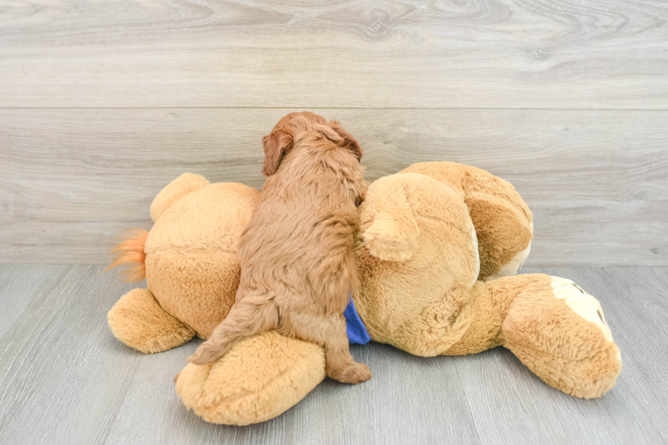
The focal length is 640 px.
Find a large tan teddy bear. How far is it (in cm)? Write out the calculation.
Pixel: (399, 297)
Opposite edges: (108, 313), (591, 297)
Span in the image = sqrt((591 - 108)^2 + (313 - 297)^2) = 483 px
Physical span ≈ 60.0 cm
Distance from the camera = focal length * physical span / span in the image = 640 * 60.0 / 483 = 79.5 cm
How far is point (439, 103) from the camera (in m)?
0.946
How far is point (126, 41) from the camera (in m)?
0.917
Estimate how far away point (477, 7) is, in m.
0.901
